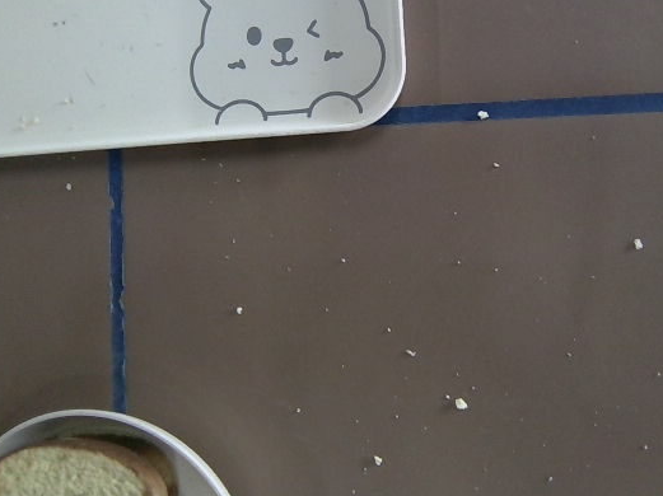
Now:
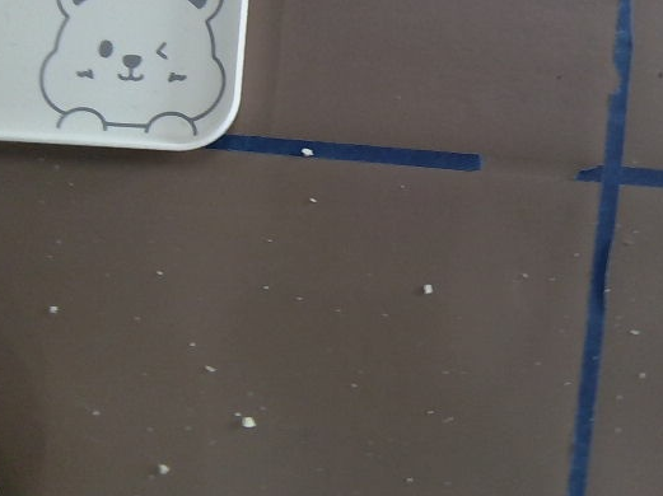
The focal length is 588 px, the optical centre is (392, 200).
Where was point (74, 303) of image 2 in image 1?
[259, 301]
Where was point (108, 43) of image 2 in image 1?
[256, 30]
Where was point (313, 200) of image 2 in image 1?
[497, 164]
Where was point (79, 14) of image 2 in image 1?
[221, 4]
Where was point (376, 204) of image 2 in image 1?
[567, 159]
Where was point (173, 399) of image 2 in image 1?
[376, 389]
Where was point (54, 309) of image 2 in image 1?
[239, 310]
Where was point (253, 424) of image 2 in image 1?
[465, 405]
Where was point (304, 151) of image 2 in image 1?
[480, 115]
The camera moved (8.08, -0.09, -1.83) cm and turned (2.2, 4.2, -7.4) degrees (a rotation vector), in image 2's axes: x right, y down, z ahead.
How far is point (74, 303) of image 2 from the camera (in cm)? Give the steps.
In image 1: (259, 301)
Lens distortion: small
With the camera's turn undone = (259, 301) rotated by (-2.2, -4.2, 7.4) degrees = (198, 305)
Disparity in x = 198 - 74 = 124 px
Pixels from centre = 198 - 392 = -194 px
Depth = (focal length · move right - pixels from centre · move ahead) / disparity = (588 · 8.08 - (-194) · (-1.83)) / 124 = (4751.04 - 355.02) / 124 = 4396.02 / 124 = 35.5 cm
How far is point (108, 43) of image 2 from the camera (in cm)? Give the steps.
In image 1: (256, 30)
Lens distortion: small
With the camera's turn undone = (256, 30) rotated by (-2.2, -4.2, 7.4) degrees = (234, 32)
Disparity in x = 234 - 108 = 126 px
Pixels from centre = 234 - 392 = -158 px
Depth = (focal length · move right - pixels from centre · move ahead) / disparity = (588 · 8.08 - (-158) · (-1.83)) / 126 = (4751.04 - 289.14) / 126 = 4461.9 / 126 = 35.4 cm
